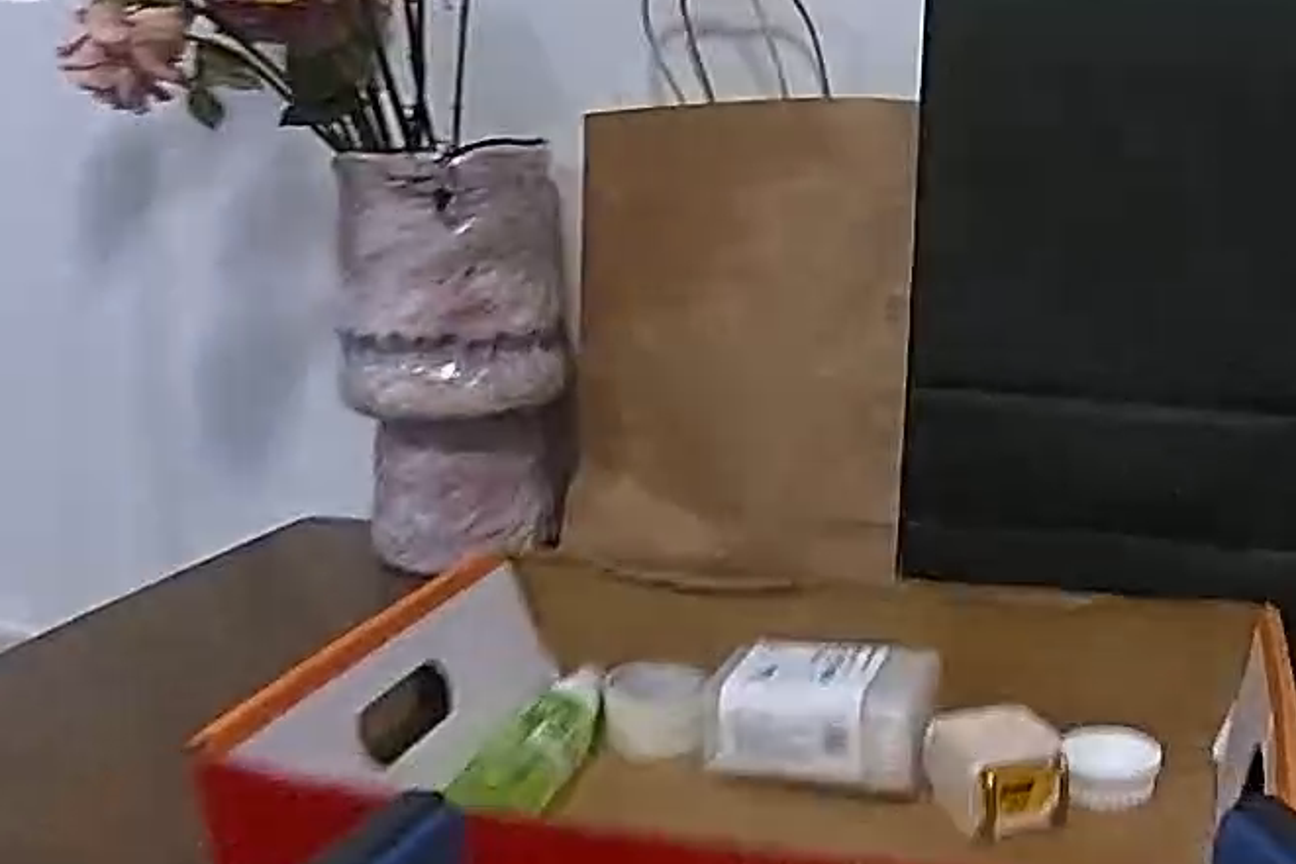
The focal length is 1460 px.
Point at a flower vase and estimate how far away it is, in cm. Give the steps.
Position in the image: (453, 257)
Opposite edges: (342, 364), (568, 353)
Size in pixels = √((568 − 342)² + (364 − 353)²) = 226 px
Real size ≈ 12.8 cm
Depth = focal length × real size ÷ size in pixels = 1460 × 12.8 ÷ 226 = 82.7 cm
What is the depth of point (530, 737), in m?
0.53
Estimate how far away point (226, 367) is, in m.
0.97
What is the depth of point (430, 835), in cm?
12.1
